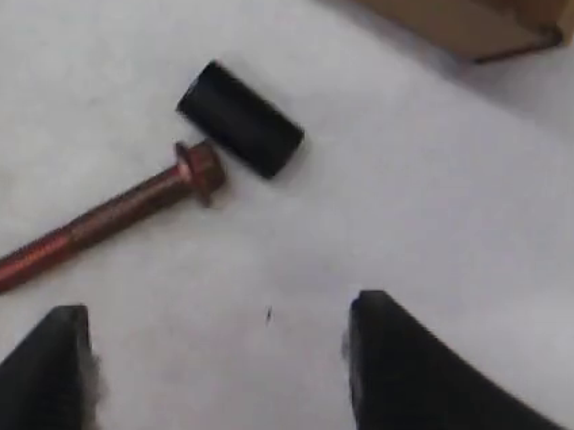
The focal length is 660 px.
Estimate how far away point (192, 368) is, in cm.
19.4
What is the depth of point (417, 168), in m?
0.194
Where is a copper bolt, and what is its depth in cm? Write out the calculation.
Position in the image: (196, 175)
Opposite edges: (16, 289), (219, 157)
Size in pixels = sqrt((219 - 16)**2 + (289 - 157)**2) = 242 px
Actual size ~ 7.0 cm
Depth = focal length * actual size / size in pixels = 660 * 7.0 / 242 = 19.1 cm
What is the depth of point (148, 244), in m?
0.192
